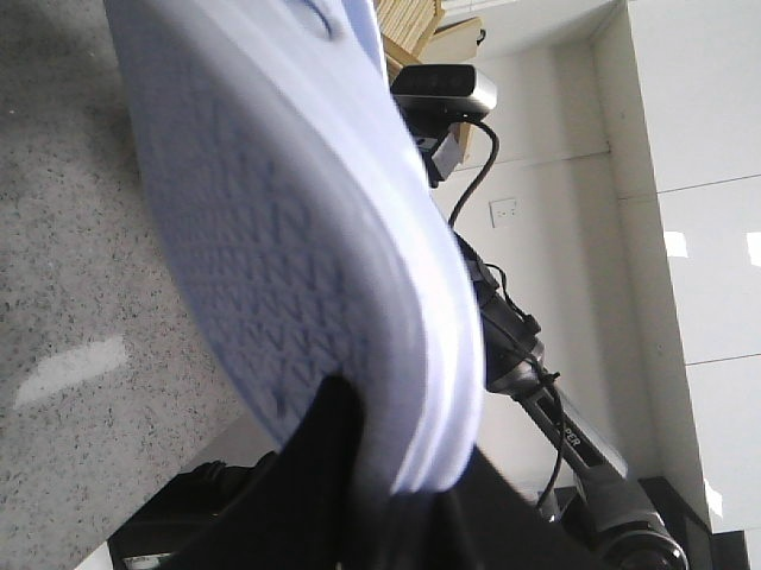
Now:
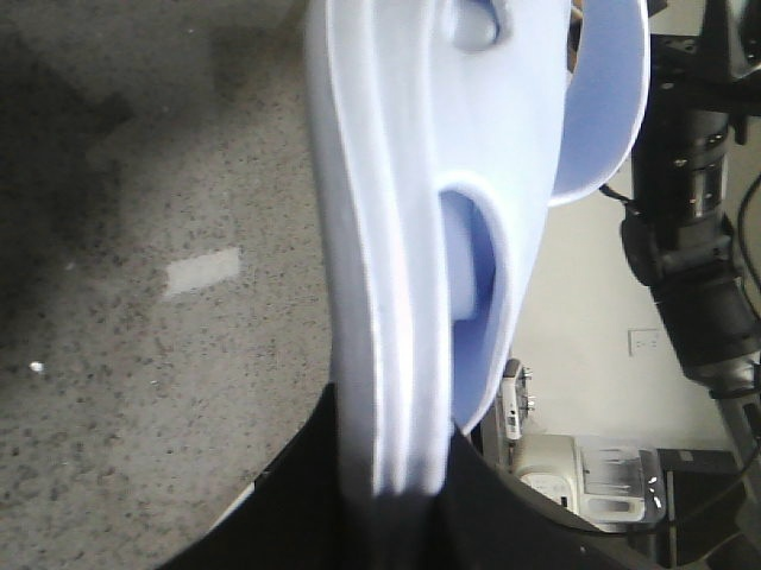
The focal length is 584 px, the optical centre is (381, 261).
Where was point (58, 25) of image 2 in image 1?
out of view
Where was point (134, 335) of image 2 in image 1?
out of view
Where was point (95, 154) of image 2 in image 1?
out of view
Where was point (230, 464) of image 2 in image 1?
[60, 541]
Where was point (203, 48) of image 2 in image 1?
[22, 124]
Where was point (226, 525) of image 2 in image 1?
on the gripper
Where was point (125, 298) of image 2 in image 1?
out of view
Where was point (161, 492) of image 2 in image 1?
out of view
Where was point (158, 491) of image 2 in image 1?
out of view
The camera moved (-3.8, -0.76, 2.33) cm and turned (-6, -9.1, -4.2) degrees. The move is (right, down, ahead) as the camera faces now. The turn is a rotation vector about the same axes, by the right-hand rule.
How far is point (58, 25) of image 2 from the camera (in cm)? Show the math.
Same point in image 1: out of view, so can't triangulate
Estimated depth ≈ 20.1 cm
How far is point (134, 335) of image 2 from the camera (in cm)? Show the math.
Same point in image 1: out of view, so can't triangulate
Estimated depth ≈ 22.5 cm
